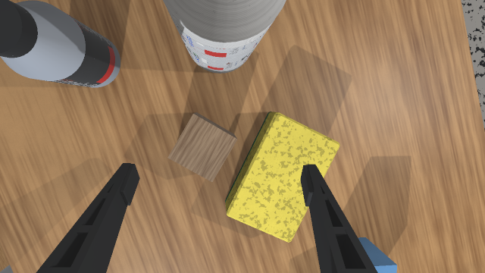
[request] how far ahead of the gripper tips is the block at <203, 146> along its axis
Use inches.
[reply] 2.8 in
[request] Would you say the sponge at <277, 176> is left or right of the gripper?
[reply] right
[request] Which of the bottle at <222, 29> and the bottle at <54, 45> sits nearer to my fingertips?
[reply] the bottle at <222, 29>
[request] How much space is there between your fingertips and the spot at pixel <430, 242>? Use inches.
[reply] 11.7 in
